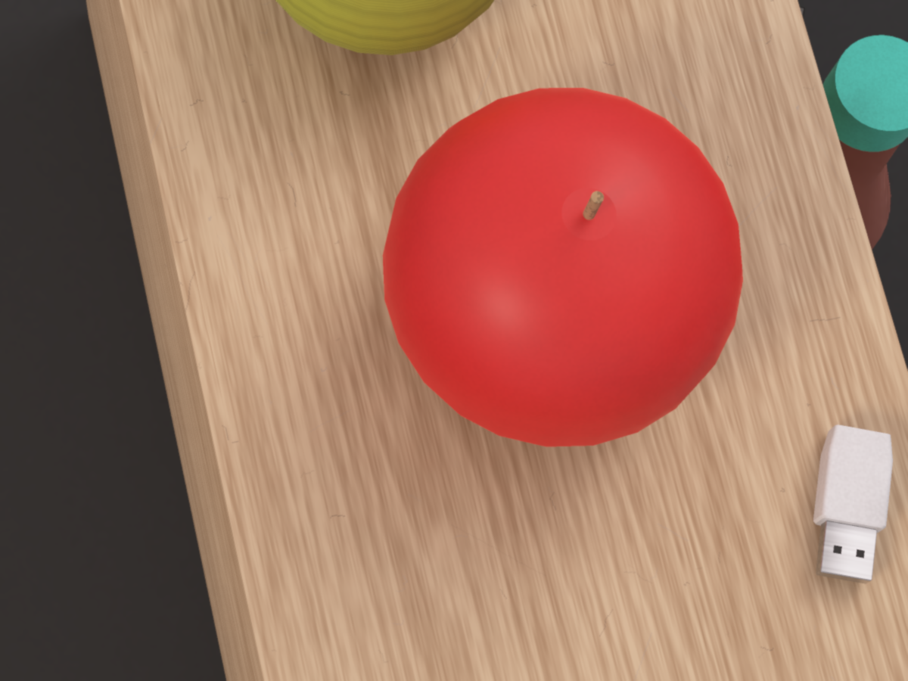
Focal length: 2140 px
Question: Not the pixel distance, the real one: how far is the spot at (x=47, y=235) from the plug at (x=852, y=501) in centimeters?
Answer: 42.8 cm

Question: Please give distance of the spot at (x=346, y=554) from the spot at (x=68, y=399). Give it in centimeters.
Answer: 35.3 cm

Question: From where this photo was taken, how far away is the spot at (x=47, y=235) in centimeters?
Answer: 82.4 cm

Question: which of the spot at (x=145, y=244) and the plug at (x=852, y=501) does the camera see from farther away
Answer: the spot at (x=145, y=244)

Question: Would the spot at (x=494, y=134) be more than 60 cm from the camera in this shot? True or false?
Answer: false

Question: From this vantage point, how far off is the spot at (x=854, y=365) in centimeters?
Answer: 50.2 cm

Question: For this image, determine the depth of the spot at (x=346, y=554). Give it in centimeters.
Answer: 47.7 cm

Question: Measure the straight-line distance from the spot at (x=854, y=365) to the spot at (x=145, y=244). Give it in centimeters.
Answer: 27.7 cm

